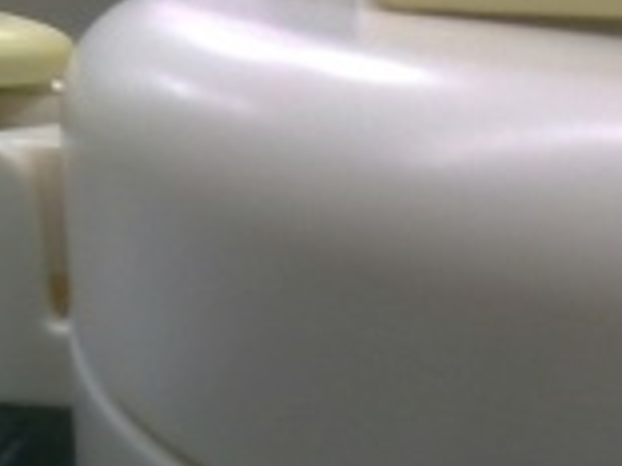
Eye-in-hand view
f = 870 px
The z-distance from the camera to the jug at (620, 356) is 3.8 centimetres.
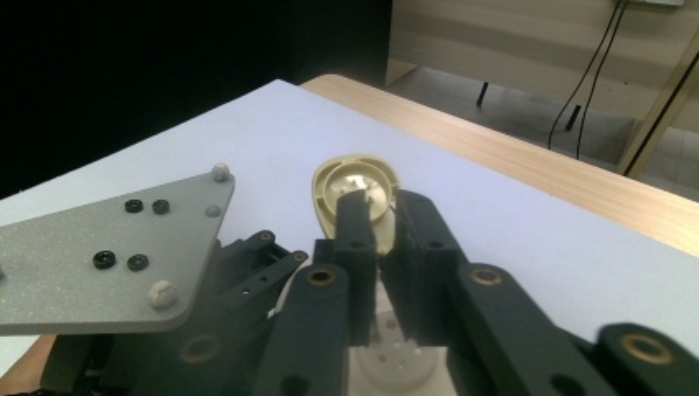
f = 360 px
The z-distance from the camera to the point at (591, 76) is 116.6 centimetres.
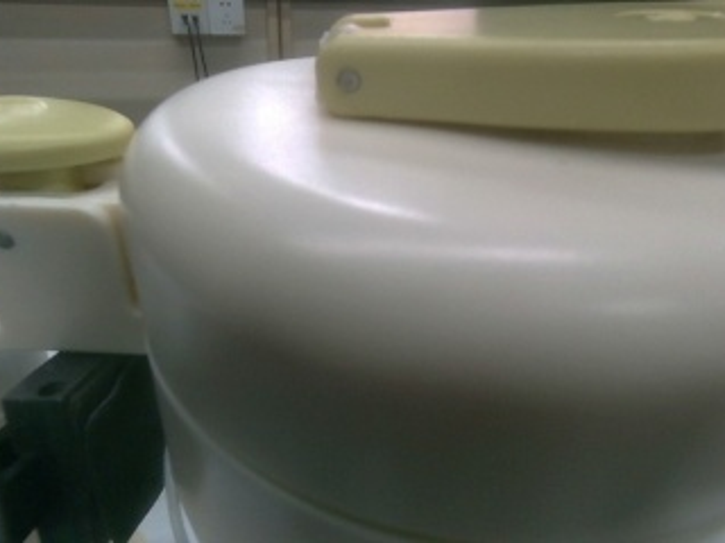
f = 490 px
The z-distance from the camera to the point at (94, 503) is 6.6 centimetres.
